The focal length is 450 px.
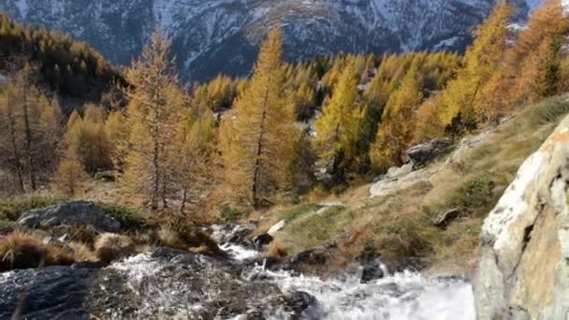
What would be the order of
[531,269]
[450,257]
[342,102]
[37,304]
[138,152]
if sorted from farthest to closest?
[342,102] > [138,152] > [450,257] > [37,304] > [531,269]

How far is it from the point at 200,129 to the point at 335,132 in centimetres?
2810

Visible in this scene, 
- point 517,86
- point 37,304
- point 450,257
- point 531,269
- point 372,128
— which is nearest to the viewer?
point 531,269

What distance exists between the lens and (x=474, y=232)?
11133 mm

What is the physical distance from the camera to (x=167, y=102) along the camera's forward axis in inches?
866

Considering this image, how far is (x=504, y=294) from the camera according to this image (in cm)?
514

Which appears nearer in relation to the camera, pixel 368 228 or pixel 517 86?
pixel 368 228

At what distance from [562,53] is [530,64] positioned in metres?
41.0

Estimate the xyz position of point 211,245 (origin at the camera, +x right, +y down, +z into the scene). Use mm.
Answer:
(-2280, 2691, 14109)

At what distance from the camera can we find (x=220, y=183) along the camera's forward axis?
3859 centimetres

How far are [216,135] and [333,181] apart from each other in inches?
1120

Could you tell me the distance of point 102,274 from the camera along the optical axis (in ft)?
31.4

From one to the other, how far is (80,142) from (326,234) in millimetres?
71592

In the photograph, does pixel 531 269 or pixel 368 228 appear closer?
pixel 531 269

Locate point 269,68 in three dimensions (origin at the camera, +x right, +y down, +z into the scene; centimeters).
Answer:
(-99, -626, 3078)

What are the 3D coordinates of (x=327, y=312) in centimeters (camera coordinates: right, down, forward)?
(82, 294, 863)

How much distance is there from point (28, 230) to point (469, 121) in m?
32.8

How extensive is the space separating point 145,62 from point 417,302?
17431mm

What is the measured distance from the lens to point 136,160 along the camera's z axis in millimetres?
23188

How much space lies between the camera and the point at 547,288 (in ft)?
13.7

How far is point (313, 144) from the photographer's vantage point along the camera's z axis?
172ft

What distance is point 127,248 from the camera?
11.3 m

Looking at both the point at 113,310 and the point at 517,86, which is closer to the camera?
the point at 113,310
